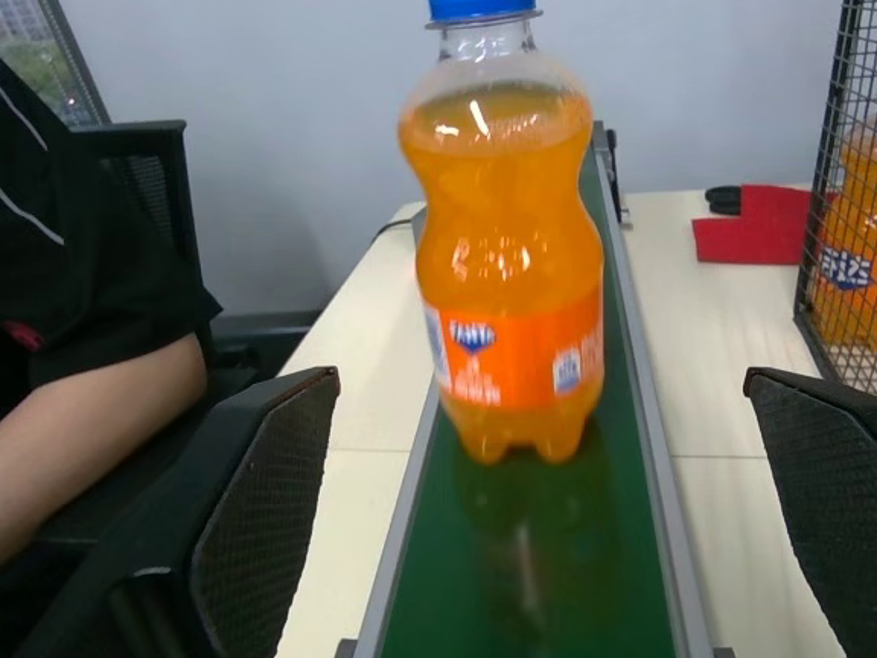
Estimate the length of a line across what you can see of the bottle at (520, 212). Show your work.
Actual size ≈ 5.1 cm
Endpoints: (427, 220), (583, 208)
Size in pixels = √((583 - 427)² + (220 - 208)²) = 156 px
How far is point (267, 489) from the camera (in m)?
0.072
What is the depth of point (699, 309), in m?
0.432
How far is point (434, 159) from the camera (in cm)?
17.9
